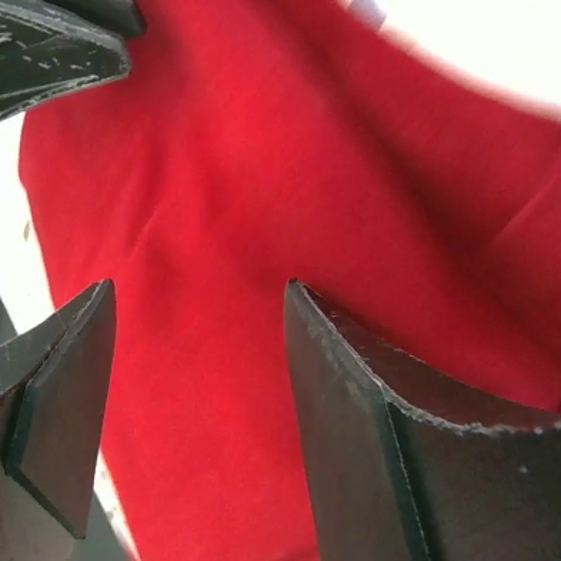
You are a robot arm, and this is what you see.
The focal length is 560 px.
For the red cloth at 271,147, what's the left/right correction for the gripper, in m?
0.021m to the right
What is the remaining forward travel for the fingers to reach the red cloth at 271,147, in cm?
approx. 3.8cm
